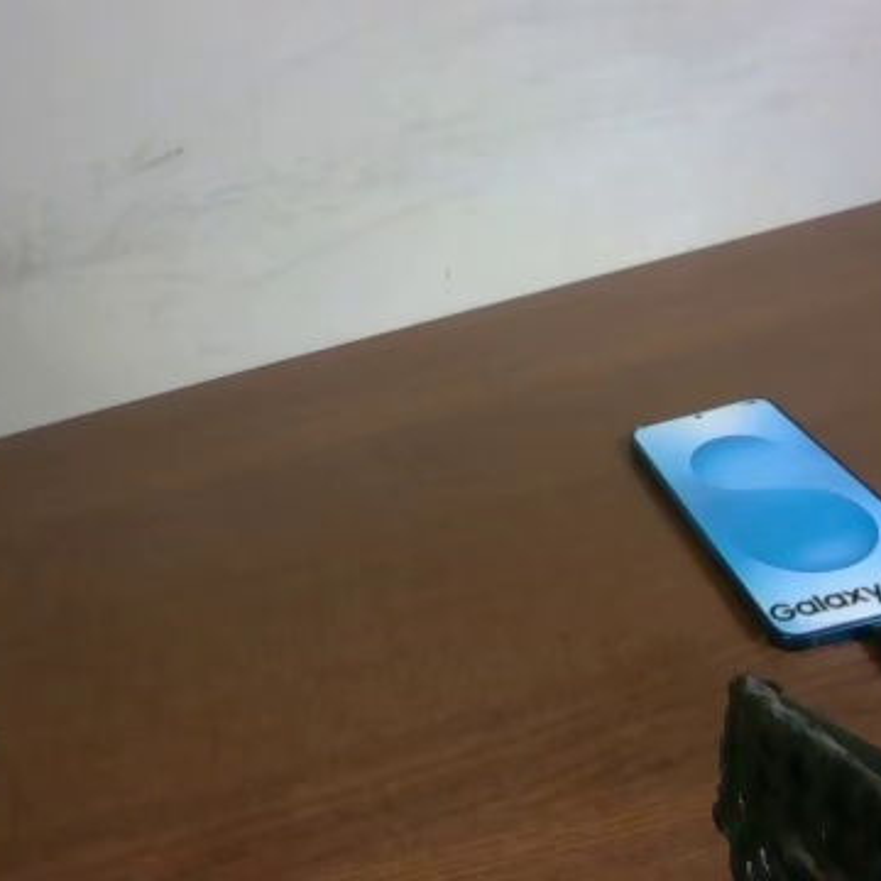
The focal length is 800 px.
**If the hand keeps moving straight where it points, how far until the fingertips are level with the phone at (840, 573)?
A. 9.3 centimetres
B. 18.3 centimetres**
B. 18.3 centimetres

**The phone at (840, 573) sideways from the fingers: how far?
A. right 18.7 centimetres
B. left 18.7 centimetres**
A. right 18.7 centimetres

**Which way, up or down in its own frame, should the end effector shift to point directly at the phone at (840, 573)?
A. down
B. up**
A. down

